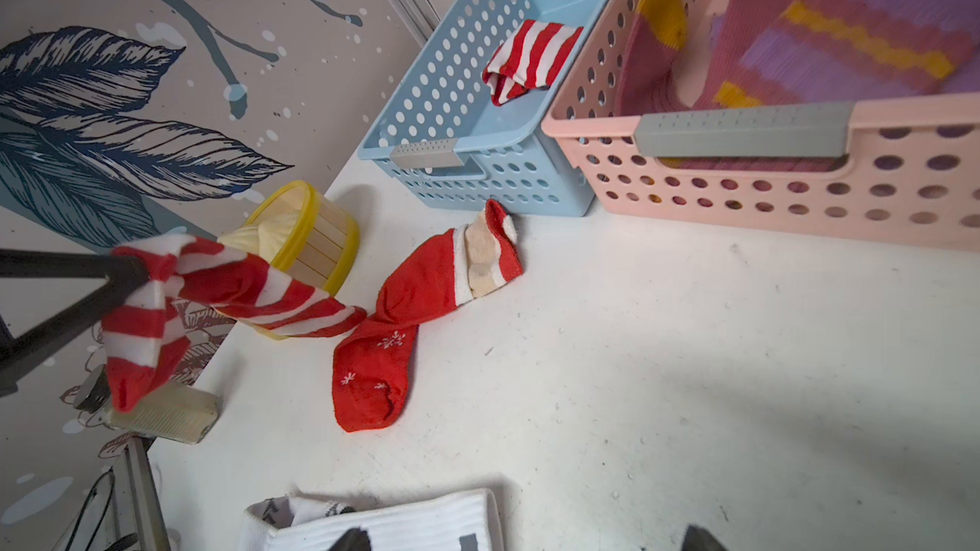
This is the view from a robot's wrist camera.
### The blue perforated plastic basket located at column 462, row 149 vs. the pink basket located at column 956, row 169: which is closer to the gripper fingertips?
the pink basket

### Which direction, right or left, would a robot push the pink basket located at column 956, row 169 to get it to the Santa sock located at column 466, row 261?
left

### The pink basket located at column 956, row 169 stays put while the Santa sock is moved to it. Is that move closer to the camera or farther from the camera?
closer

